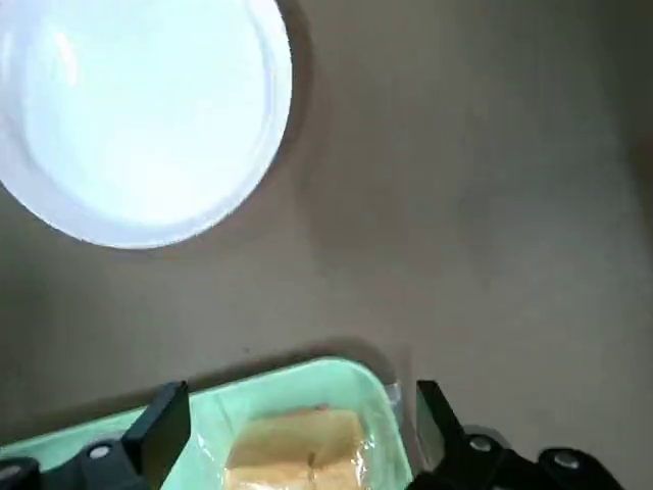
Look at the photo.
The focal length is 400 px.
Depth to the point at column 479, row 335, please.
23.6 centimeters
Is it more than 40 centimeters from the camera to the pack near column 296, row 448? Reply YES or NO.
NO
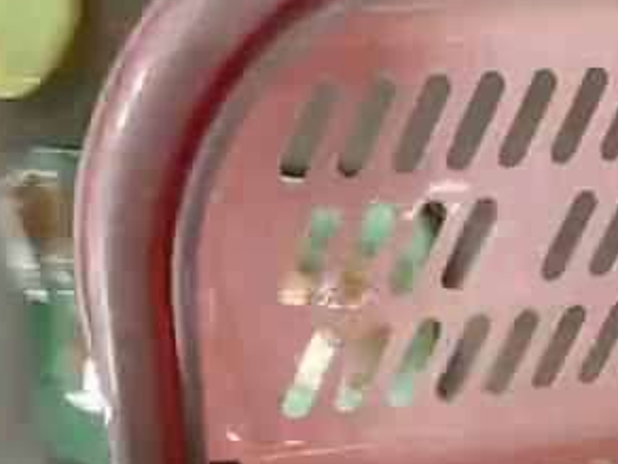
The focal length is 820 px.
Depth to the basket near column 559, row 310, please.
30.7 centimeters
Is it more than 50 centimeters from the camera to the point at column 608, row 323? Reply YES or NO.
NO
